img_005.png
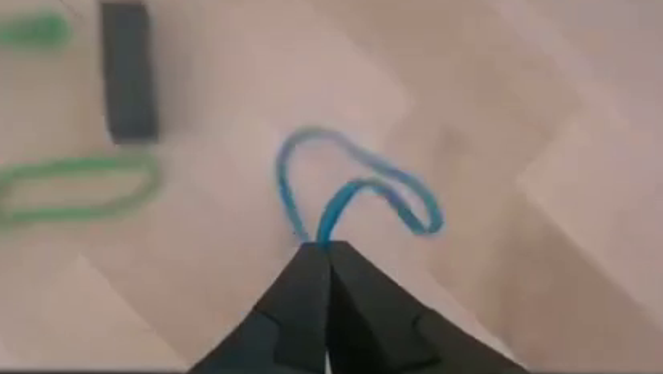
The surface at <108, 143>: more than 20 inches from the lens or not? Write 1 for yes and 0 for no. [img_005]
0

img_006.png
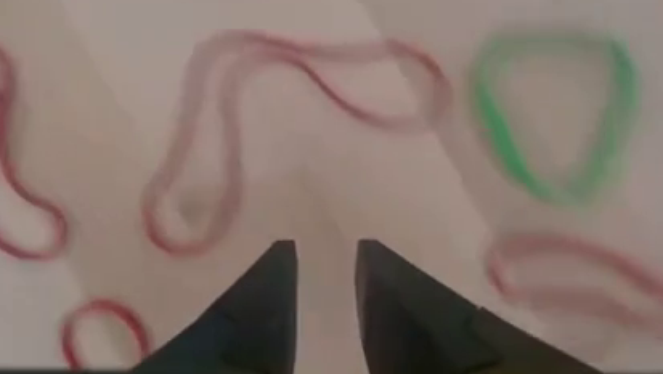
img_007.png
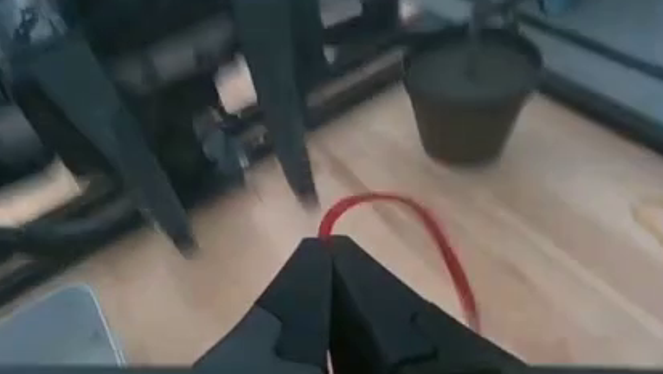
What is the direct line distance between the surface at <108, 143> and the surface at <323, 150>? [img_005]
Roughly 3.5 inches

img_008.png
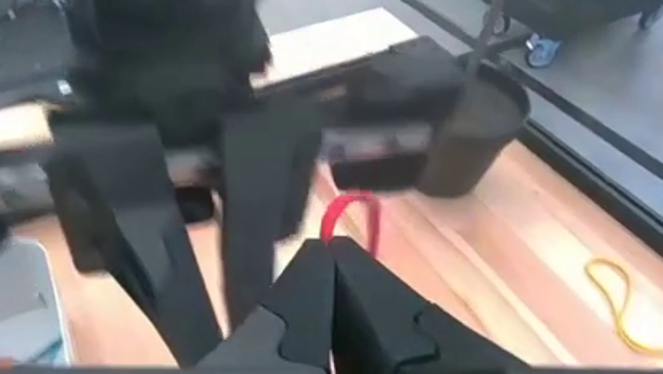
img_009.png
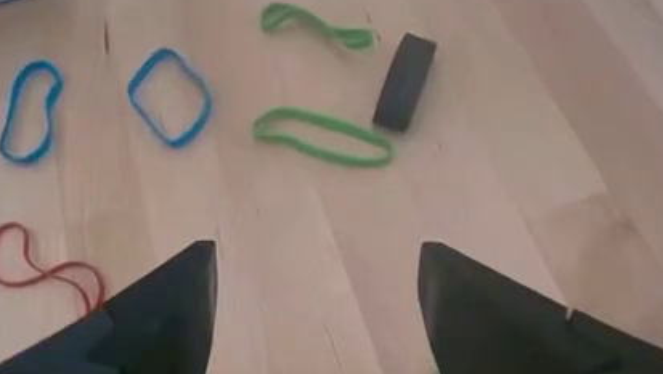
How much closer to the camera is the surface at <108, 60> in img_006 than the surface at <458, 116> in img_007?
11.5 inches

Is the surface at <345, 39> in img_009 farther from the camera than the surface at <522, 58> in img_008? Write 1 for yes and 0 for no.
0

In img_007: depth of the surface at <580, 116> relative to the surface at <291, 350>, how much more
Roughly 20.0 inches

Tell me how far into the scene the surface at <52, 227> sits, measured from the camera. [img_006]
Roughly 7.2 inches

